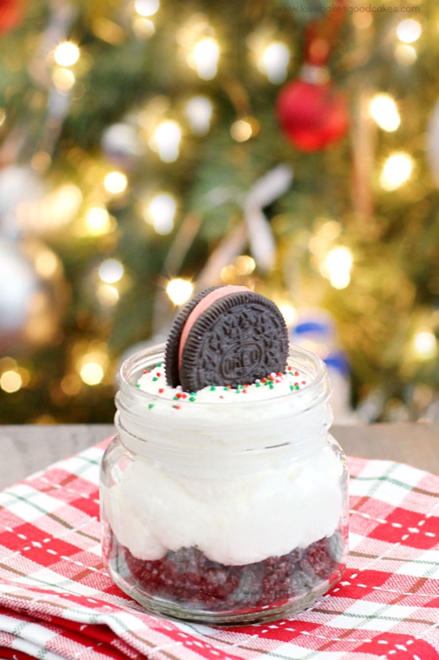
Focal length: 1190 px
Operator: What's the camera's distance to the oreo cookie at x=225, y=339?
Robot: 46.4 centimetres.
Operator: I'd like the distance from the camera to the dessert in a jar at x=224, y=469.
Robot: 43.9 centimetres.
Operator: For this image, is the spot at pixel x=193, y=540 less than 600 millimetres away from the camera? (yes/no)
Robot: Yes.
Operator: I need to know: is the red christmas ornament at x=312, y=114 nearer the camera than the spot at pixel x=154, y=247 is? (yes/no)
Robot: Yes.
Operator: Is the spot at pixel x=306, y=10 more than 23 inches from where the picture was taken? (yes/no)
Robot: Yes.
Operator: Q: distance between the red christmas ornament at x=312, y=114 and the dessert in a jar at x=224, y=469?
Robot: 43.0 centimetres.
